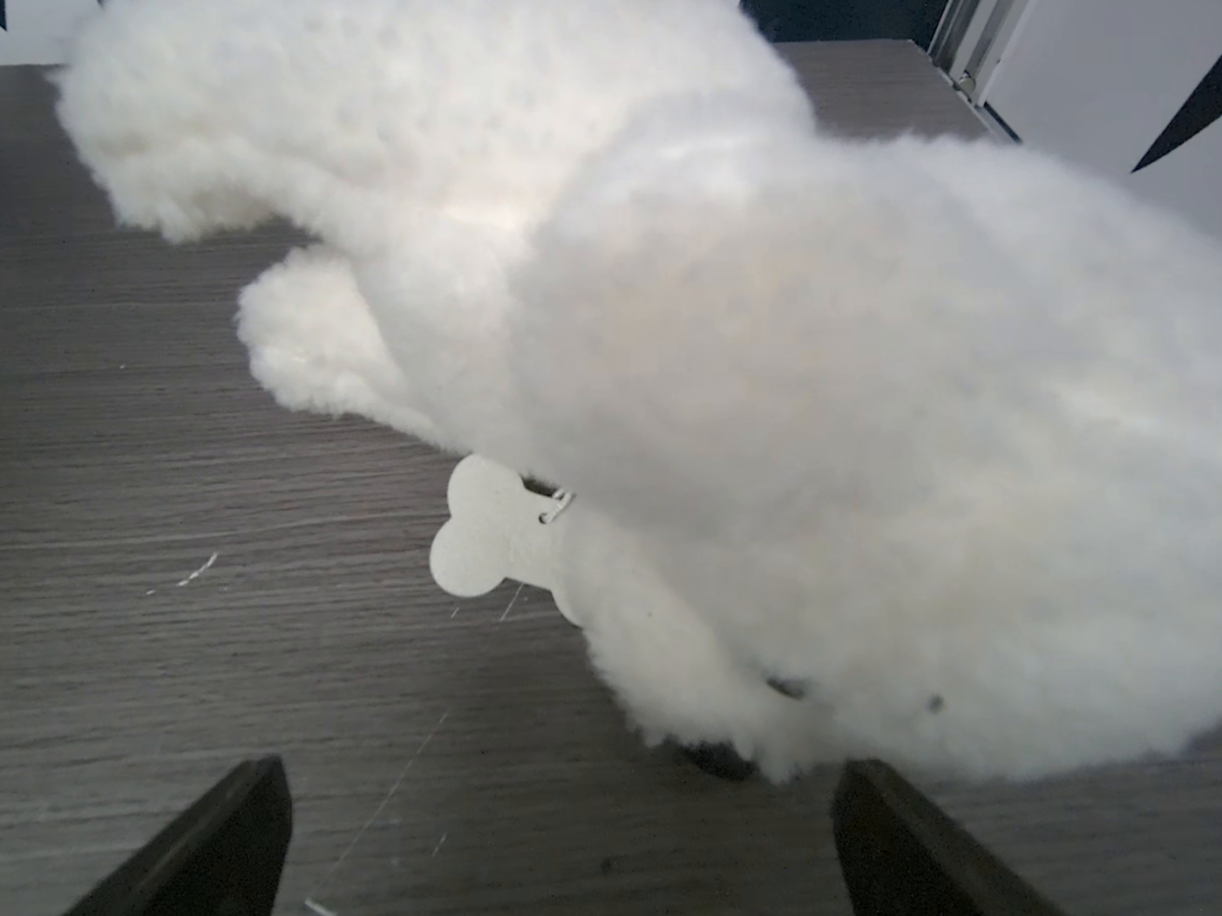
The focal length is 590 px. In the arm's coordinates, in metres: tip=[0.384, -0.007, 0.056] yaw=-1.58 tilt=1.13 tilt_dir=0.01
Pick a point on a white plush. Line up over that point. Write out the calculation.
White plush: pixel (762, 334)
Spot straight below the gripper: (582, 830)
Gap right in the picture ≈ 0.022 m
Gap up in the picture ≈ 0.029 m
Picture right, in the arm's axes = (cos(yaw), sin(yaw)) = (cos(-1.58), sin(-1.58)) = (-0.009, -1.000)
Picture up, in the arm's axes = (-sin(yaw), cos(yaw)) = (1.000, -0.009)
Move = gap right × picture right + gap up × picture up = 0.022 × (-0.009, -1.000) + 0.029 × (1.000, -0.009) = (0.029, -0.022) m
New position = tip + move = (0.384, -0.007) + (0.029, -0.022) = (0.413, -0.029) m
Distance to move = √(0.029² + (-0.022)²) = 0.036 m
Lined up already (within 0.02 m)? 0.036 ≥ 0.02, so no
